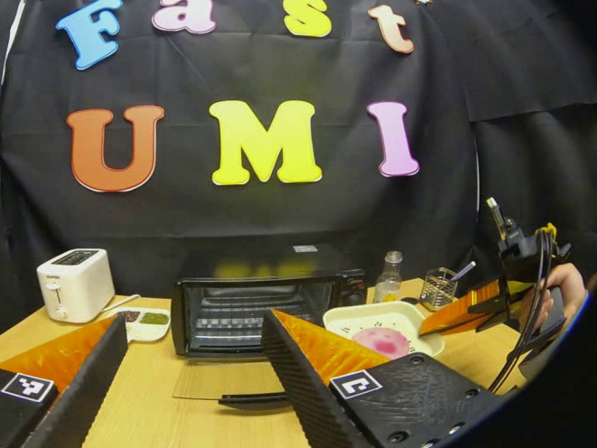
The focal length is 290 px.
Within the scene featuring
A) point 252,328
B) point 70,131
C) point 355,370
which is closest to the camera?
point 355,370

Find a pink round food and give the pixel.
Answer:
(384, 341)

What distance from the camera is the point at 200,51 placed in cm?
71.3

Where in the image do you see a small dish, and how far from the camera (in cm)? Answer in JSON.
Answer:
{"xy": [147, 322], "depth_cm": 54.4}

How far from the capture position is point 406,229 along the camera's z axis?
3.151ft

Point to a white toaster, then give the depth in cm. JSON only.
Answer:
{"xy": [74, 283], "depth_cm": 45.0}

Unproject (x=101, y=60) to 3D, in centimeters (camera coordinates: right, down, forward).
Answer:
(-56.9, -58.8, 60.2)

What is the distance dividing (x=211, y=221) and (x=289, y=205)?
233 mm

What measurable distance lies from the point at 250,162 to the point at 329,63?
1.651 feet

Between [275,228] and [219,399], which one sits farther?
[275,228]

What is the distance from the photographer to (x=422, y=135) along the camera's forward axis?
0.962 meters

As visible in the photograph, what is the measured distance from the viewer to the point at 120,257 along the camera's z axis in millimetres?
711

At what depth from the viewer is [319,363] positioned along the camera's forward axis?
102 mm

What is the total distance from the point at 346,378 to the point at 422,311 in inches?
27.18

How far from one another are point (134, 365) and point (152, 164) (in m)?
0.606

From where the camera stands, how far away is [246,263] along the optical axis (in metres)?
0.534

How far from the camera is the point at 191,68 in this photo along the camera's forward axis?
71.5 centimetres

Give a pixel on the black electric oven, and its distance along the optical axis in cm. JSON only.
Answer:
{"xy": [265, 286], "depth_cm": 45.0}

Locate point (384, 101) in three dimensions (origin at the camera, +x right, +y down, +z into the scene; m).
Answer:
(0.334, -0.454, 0.904)

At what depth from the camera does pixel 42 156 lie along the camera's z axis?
57.0cm

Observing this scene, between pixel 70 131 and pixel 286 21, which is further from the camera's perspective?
pixel 286 21
